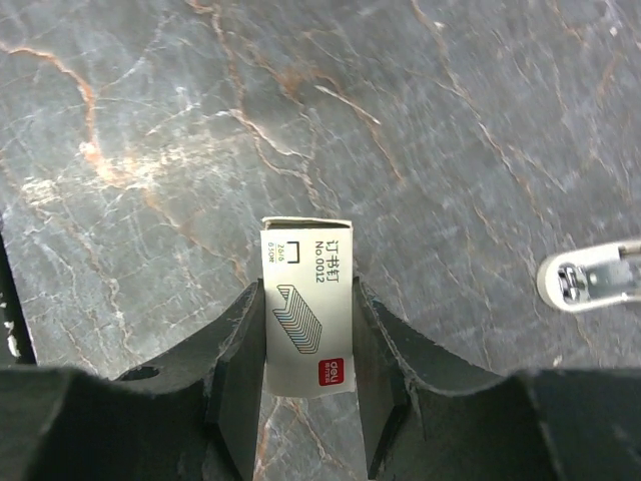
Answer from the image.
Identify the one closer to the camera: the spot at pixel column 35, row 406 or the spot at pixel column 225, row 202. The spot at pixel column 35, row 406.
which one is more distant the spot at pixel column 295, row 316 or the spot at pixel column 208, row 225 The spot at pixel column 208, row 225.
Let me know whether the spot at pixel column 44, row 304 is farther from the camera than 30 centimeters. No.
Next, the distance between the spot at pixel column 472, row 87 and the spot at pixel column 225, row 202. 12.7 centimeters.
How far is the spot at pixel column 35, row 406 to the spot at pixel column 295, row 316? 10.6 centimeters.
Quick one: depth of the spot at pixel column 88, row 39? 18.5 centimeters.
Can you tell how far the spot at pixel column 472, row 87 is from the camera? 20.5 centimeters.
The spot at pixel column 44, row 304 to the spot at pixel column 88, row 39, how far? 11.5 centimeters.
